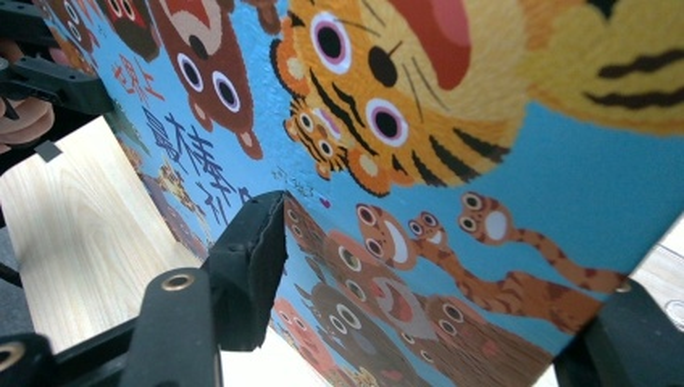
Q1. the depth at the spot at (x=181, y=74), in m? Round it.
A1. 0.10 meters

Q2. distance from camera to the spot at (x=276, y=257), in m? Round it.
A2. 0.09 meters

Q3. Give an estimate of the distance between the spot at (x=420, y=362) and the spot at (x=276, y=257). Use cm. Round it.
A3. 5 centimeters

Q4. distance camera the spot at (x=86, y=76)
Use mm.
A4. 180 millimeters

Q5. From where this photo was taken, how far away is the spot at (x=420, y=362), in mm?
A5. 95 millimeters

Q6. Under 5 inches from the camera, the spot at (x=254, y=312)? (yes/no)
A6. Yes

